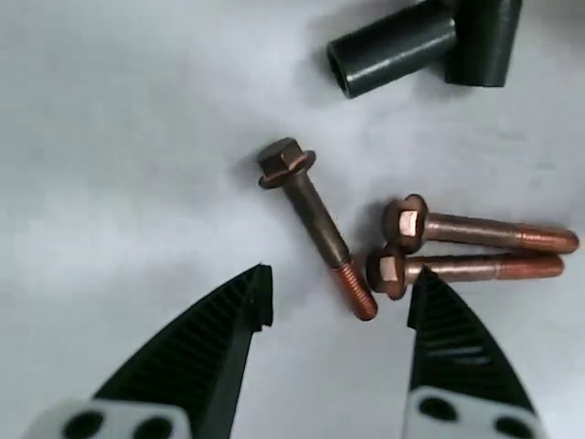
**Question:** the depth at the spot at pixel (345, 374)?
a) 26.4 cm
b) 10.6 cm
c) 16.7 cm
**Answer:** c)

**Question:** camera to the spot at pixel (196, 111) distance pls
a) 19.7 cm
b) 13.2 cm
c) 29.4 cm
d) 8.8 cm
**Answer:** b)

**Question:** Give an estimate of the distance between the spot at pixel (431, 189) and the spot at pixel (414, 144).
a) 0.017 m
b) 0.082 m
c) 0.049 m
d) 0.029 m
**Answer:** a)

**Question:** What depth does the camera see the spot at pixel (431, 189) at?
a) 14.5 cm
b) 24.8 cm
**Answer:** a)

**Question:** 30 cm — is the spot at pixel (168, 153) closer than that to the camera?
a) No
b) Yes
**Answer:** b)

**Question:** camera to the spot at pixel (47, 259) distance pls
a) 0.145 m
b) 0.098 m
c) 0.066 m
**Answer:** a)

